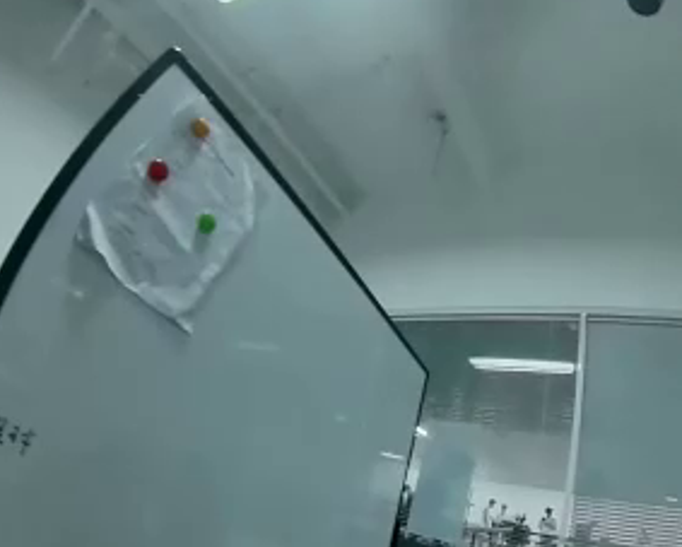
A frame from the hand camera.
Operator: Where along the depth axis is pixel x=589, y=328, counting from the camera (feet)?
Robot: 5.6 ft
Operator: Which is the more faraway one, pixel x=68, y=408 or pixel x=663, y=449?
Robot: pixel x=663, y=449
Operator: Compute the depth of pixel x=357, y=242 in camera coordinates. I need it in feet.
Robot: 10.1 ft
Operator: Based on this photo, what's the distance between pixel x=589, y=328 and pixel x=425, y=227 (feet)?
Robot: 4.6 ft
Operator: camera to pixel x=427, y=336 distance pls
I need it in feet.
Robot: 7.3 ft
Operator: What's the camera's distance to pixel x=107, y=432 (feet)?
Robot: 1.3 ft
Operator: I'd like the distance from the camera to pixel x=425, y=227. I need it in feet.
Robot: 9.1 ft
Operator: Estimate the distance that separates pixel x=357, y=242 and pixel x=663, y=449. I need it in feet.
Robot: 8.4 ft
